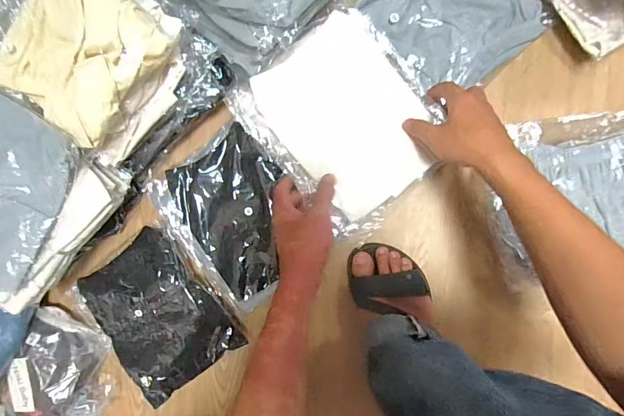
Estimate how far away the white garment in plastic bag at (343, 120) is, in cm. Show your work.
Endpoints: (288, 50), (402, 193)
True span ≈ 24.7 cm
Span in the image = √((402 - 288)² + (193 - 50)²) = 183 px
Focal length ≈ 400 px
Distance from the camera = focal length · true span / span in the image = 400 · 24.7 / 183 = 54.0 cm
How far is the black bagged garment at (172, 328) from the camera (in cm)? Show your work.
Endpoints: (115, 256), (202, 373)
True span ≈ 23.0 cm
Span in the image = √((202 - 115)² + (373 - 256)²) = 146 px
Distance from the camera = focal length · true span / span in the image = 400 · 23.0 / 146 = 63.0 cm
